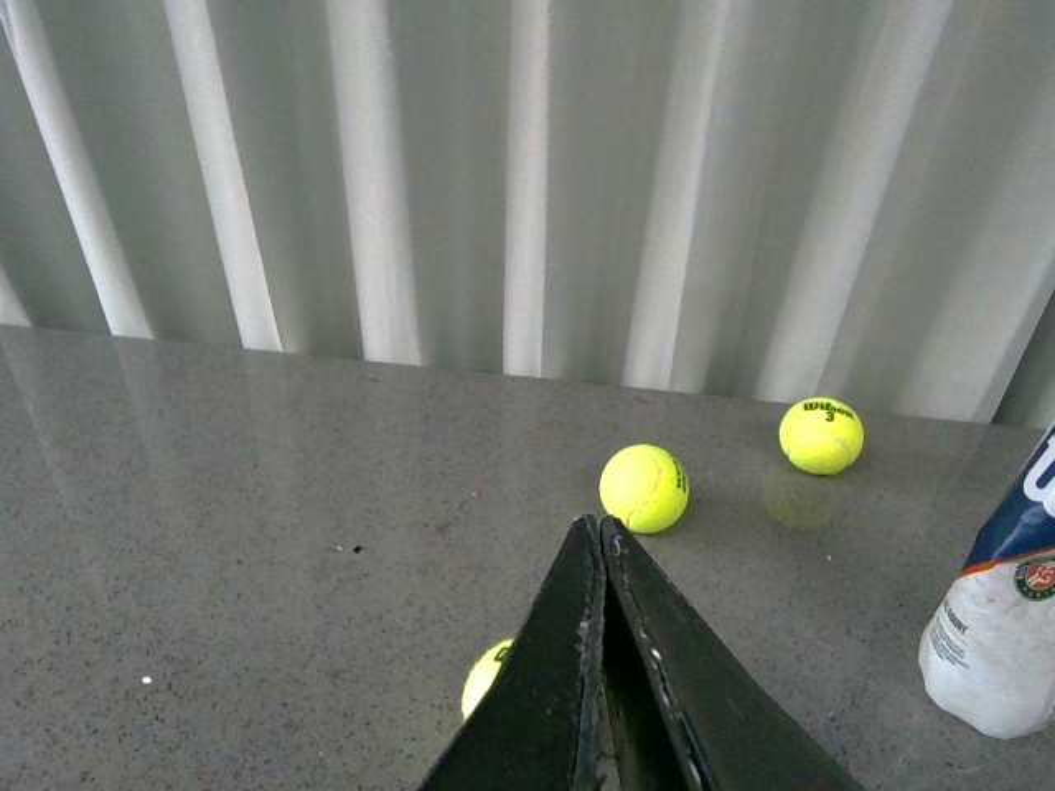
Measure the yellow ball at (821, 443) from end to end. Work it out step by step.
True size ≈ 6.6 cm
Edge pixels: (821, 397), (821, 473)
Size in pixels = 473 − 397 = 76 px
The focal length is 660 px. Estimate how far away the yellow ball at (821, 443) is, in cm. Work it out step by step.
Depth = focal length × true size / size in pixels = 660 × 6.6 / 76 = 57.3 cm
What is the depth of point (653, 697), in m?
0.067
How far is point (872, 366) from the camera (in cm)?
66.6
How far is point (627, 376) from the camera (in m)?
0.700
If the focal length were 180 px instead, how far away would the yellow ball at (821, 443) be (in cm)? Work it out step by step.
Depth = focal length × true size / size in pixels = 180 × 6.6 / 76 = 15.6 cm
